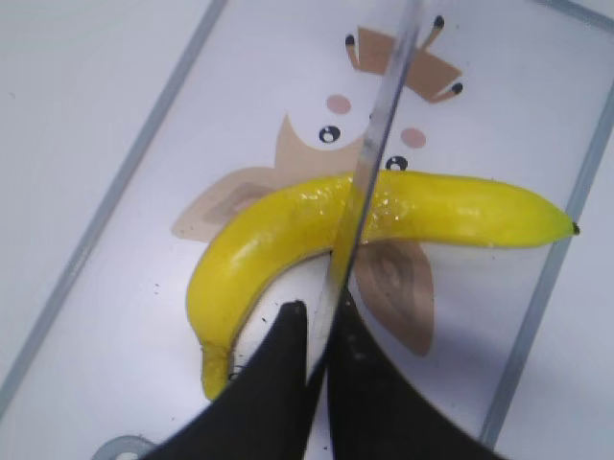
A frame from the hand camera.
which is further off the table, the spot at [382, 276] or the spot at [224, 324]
The spot at [224, 324].

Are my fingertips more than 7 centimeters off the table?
Yes.

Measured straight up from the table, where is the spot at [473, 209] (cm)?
2.7 centimeters.

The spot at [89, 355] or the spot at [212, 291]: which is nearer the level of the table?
The spot at [89, 355].

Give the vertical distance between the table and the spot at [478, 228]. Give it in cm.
2.9 centimeters.

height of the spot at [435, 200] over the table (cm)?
2.6 centimeters.

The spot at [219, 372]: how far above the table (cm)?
2.3 centimeters.

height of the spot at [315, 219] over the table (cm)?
2.4 centimeters.

